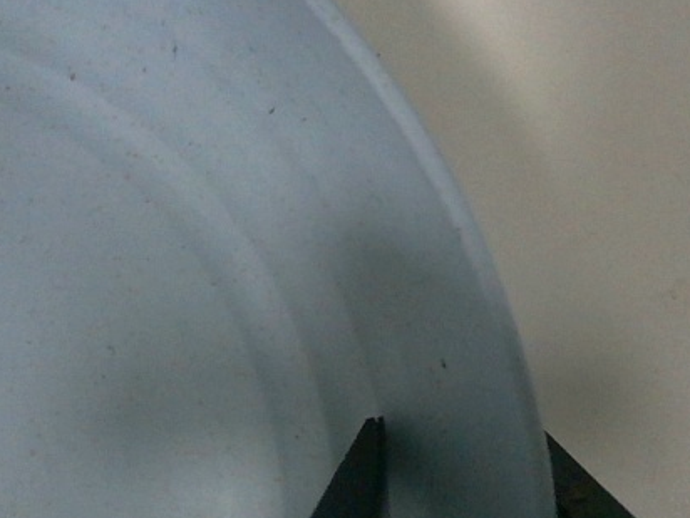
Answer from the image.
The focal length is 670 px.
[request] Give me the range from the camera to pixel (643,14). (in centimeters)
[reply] 10.5
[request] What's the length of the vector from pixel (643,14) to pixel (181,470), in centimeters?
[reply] 10.2
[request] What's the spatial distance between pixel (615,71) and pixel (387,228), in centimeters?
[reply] 4.7
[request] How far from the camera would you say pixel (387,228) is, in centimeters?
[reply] 9.1
